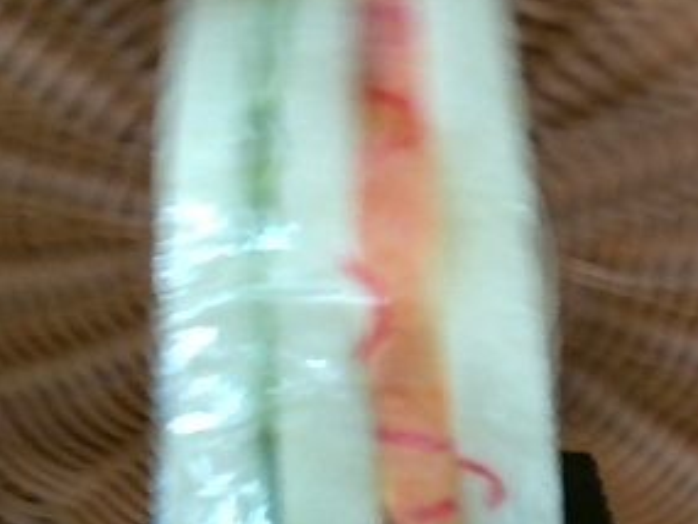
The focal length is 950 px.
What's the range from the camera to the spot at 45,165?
about 19.7 centimeters
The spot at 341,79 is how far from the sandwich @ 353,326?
about 3.4 centimeters
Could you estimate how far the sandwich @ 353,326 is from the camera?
about 12.6 centimeters
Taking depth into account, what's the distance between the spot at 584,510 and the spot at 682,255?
about 7.5 centimeters
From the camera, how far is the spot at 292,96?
about 13.2 centimeters
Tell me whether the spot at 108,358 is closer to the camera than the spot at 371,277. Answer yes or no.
no
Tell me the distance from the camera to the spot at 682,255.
about 18.9 centimeters
